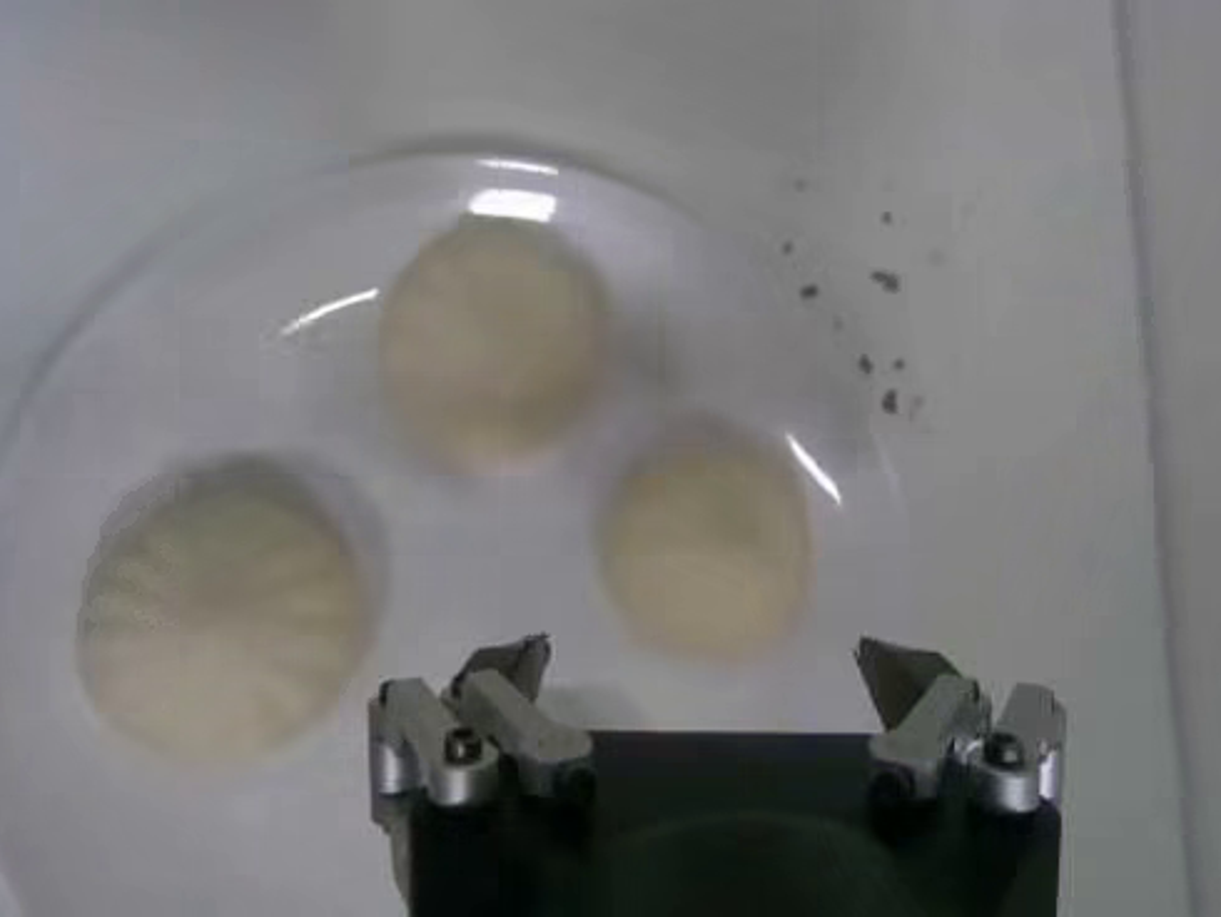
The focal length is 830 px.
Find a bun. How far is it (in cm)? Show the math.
Pixel: (708, 546)
Opposite edges: (703, 432), (703, 659)
Apparent size = 659 - 432 = 227 px
Physical size ≈ 8.8 cm
Depth = focal length * physical size / apparent size = 830 * 8.8 / 227 = 32.2 cm
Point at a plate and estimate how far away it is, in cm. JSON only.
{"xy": [33, 502], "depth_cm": 23.9}
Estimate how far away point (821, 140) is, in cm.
37.4
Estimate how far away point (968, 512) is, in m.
0.38
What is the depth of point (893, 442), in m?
0.37
